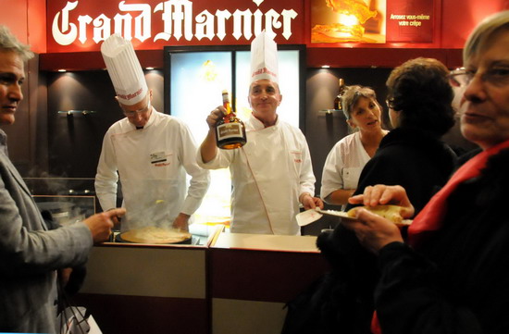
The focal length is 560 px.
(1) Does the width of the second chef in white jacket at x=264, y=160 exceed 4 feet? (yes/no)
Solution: no
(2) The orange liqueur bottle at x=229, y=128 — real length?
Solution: 0.8 feet
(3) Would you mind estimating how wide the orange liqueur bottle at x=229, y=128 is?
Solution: 0.4 feet
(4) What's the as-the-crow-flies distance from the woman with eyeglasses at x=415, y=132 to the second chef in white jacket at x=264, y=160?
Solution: 3.8 feet
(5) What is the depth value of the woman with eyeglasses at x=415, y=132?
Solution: 5.9 feet
